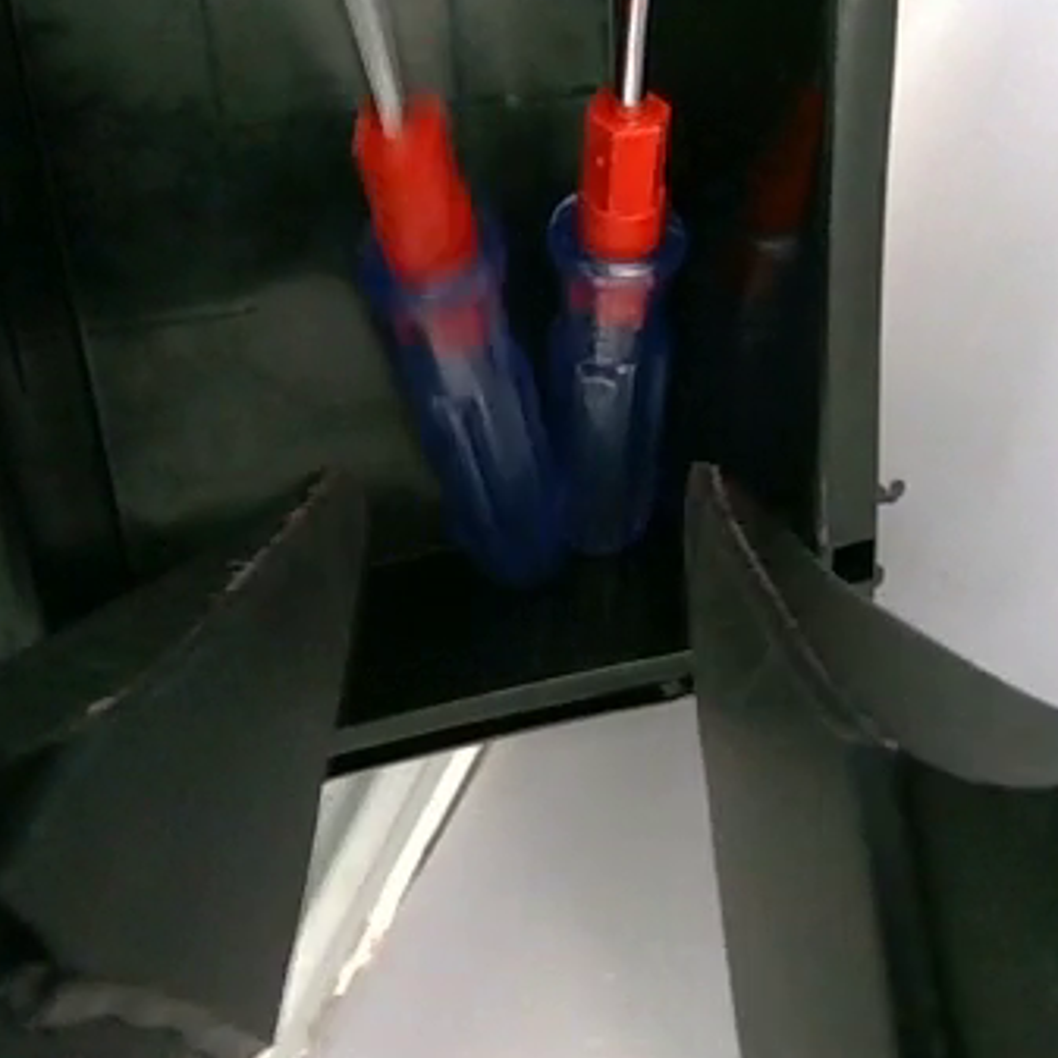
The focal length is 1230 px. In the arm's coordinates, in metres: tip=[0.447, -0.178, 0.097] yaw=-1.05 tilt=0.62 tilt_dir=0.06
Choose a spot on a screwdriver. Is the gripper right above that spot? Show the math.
Screwdriver: at (485, 453)
Spot straight below the gripper: (441, 377)
Error right in the image ≈ 0.008 m
Error up in the image ≈ -0.016 m
Image right, in the arm's axes = (cos(yaw), sin(yaw)) = (cos(-1.05), sin(-1.05)) = (0.498, -0.867)
Image up, in the arm's axes = (-sin(yaw), cos(yaw)) = (0.867, 0.498)
Move = error right × image right + error up × image up = 0.008 × (0.498, -0.867) + (-0.016) × (0.867, 0.498) = (-0.010, -0.015) m
Goal = tip + move = (0.447, -0.178) + (-0.010, -0.015) = (0.437, -0.193) m
Distance to move = √((-0.010)² + (-0.015)²) = 0.018 m
Lined up (within 0.02 m)? 0.018 < 0.02, so yes
